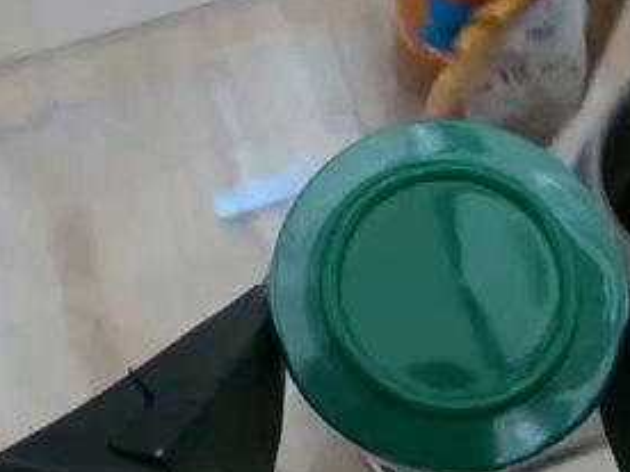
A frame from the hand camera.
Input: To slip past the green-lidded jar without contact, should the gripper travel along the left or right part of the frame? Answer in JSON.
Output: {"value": "left"}
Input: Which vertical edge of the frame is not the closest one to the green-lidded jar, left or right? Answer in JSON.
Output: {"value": "left"}
